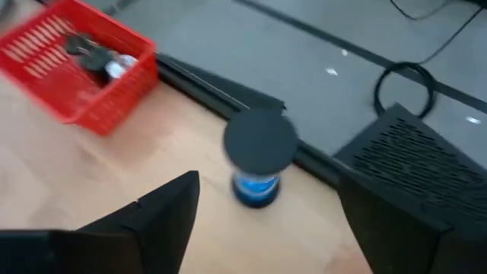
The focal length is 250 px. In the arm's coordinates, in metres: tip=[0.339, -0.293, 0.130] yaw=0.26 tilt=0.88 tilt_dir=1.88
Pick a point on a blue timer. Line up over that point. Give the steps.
Blue timer: at (258, 163)
Going straight down, the gripper lands at: (265, 228)
Offset right in the image: about -0.004 m
Offset up in the image: about 0.019 m
Image right, in the arm's axes = (cos(yaw), sin(yaw)) = (cos(0.26), sin(0.26)) = (0.966, 0.257)
Image up, in the arm's axes = (-sin(yaw), cos(yaw)) = (-0.257, 0.966)
Move = offset right * image right + offset up * image up = -0.004 * (0.966, 0.257) + 0.019 * (-0.257, 0.966) = (-0.009, 0.017) m
Target = tip + move = (0.339, -0.293) + (-0.009, 0.017) = (0.330, -0.276) m
Length of the move = sqrt((-0.009)^2 + 0.017^2) = 0.019 m
Lined up to begin with (within 0.02 m)? 0.019 < 0.02, so yes
